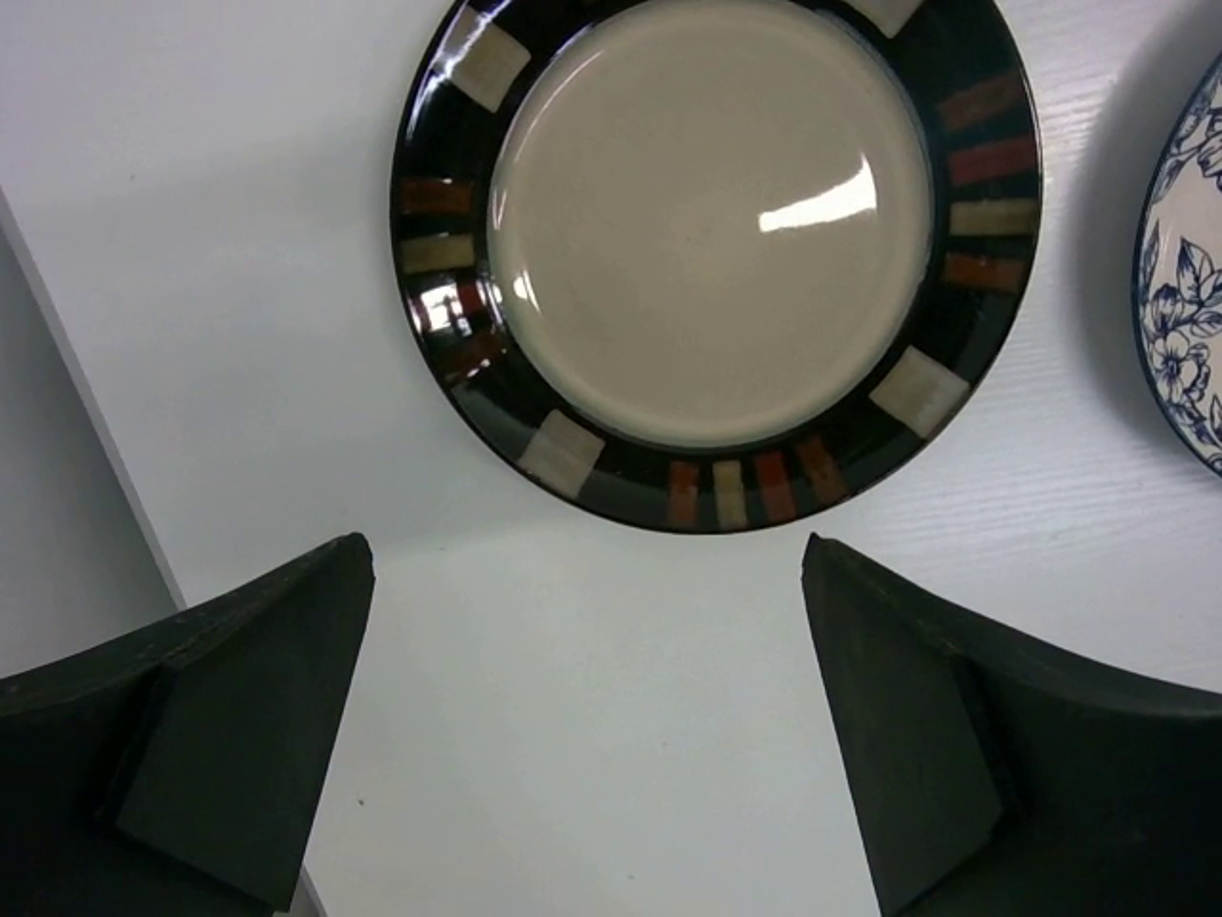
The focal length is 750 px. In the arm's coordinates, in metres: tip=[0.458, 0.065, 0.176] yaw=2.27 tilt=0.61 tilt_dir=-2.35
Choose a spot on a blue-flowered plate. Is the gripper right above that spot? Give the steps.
Blue-flowered plate: pixel (1177, 266)
Where the gripper would land: (623, 403)
Gap right in the picture ≈ 0.201 m
Gap up in the picture ≈ 0.051 m
Picture right, in the arm's axes = (cos(yaw), sin(yaw)) = (cos(2.27), sin(2.27)) = (-0.644, 0.765)
Picture up, in the arm's axes = (-sin(yaw), cos(yaw)) = (-0.765, -0.644)
Move = gap right · picture right + gap up · picture up = 0.201 · (-0.644, 0.765) + 0.051 · (-0.765, -0.644) = (-0.168, 0.121) m
New position = tip + move = (0.458, 0.065) + (-0.168, 0.121) = (0.290, 0.186) m
Distance to move = √((-0.168)² + 0.121²) = 0.207 m
Lined up (within 0.02 m)? 0.207 ≥ 0.02, so no
